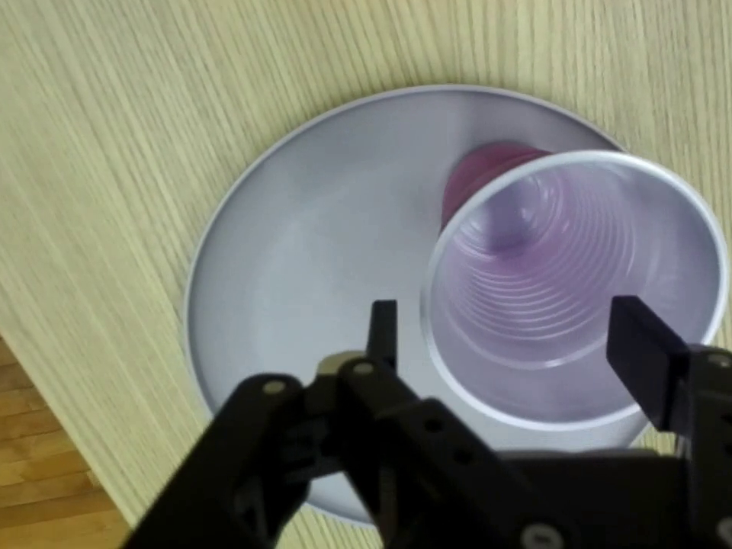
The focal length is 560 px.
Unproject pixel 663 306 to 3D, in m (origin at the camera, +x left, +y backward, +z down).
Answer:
(-0.099, -0.179, 0.010)

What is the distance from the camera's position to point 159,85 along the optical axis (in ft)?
0.824

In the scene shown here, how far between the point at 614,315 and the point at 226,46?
19.2 cm

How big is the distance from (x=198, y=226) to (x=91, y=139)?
0.059 meters

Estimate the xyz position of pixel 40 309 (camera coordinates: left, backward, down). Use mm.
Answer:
(164, -294, 18)

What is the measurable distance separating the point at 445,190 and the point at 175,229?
0.131 meters

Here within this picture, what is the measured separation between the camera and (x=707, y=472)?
8.0 centimetres

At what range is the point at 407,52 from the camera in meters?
0.244

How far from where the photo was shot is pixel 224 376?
30.3cm

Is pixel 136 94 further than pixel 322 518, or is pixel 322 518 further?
pixel 322 518

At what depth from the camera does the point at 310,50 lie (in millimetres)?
244

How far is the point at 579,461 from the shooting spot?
0.095 m

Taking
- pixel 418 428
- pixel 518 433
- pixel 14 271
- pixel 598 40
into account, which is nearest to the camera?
pixel 418 428

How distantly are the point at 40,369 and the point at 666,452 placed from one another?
1.191 feet

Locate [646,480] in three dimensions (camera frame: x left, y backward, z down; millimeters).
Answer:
(-46, -89, 34)

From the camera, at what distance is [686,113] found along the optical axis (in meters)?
0.253

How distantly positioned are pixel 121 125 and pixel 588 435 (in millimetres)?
297

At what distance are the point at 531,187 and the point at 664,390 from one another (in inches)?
5.98

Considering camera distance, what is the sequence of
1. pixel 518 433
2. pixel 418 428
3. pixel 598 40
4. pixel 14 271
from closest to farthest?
1. pixel 418 428
2. pixel 598 40
3. pixel 14 271
4. pixel 518 433

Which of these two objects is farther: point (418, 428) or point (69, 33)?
point (69, 33)

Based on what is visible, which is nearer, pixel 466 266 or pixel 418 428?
pixel 418 428

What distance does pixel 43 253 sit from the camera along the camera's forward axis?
28.3 centimetres

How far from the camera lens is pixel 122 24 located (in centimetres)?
24.2
